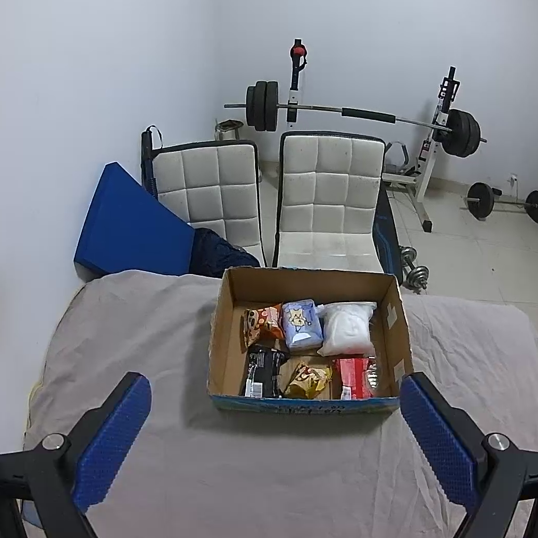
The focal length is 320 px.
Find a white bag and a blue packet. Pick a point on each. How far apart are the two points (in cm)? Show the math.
White bag: at (347, 327), depth ≈ 59.3 cm
Blue packet: at (299, 324), depth ≈ 63.4 cm
Difference in the image plane ≈ 8.8 cm
Depth difference = 63.4 - 59.3 = 4.1 cm
Total distance = √(difference in the image plane² + depth difference²) = √(8.8² + 4.1²) = 9.7 cm
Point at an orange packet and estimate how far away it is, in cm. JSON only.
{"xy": [260, 320], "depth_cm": 60.7}
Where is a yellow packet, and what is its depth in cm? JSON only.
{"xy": [308, 379], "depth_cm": 54.4}
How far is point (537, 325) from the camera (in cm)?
151.4
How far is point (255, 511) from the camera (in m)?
0.43
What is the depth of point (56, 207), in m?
0.59
